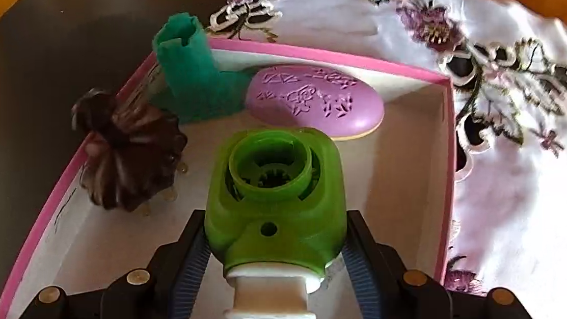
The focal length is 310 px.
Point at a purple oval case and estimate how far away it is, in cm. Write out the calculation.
Pixel: (323, 98)
Edge pixels: (249, 85), (383, 114)
Apparent span = sqrt((383 - 249)^2 + (114 - 85)^2) = 137 px
Physical span: about 7.4 cm
Distance from the camera = focal length * physical span / apparent span = 310 * 7.4 / 137 = 16.7 cm
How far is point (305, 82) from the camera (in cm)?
16.3
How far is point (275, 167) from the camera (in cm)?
11.4
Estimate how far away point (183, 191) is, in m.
0.16
